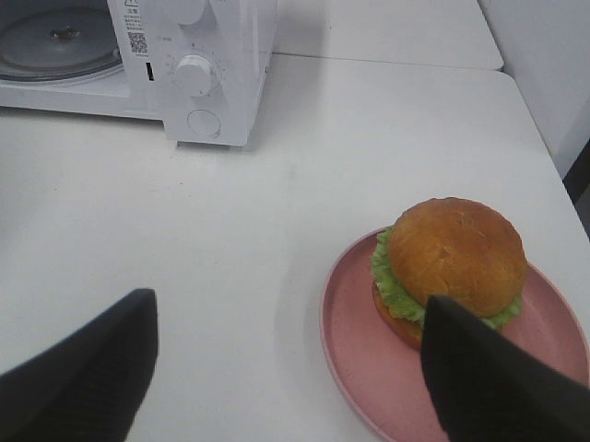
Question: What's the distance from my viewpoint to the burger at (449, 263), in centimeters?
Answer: 31.0 centimeters

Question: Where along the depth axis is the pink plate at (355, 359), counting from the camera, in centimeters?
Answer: 35.7 centimeters

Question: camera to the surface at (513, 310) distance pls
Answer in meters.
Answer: 0.332 meters

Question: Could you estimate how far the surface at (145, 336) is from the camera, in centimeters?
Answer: 10.7 centimeters

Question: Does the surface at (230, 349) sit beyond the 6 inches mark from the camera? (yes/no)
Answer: yes

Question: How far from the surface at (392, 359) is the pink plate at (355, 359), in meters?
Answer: 0.029 meters

